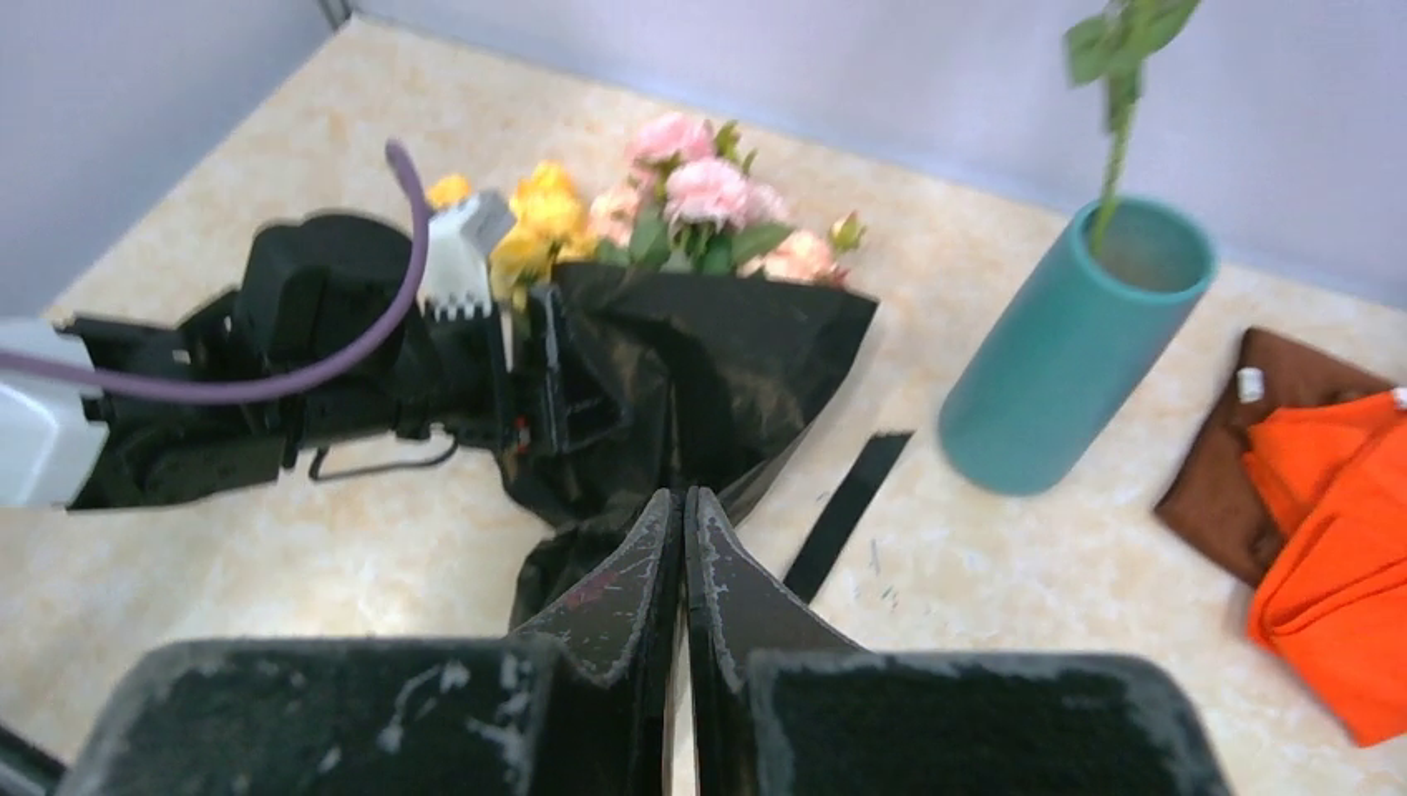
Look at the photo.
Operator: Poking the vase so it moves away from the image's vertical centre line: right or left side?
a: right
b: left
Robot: b
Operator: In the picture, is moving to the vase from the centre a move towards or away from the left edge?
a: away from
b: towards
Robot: a
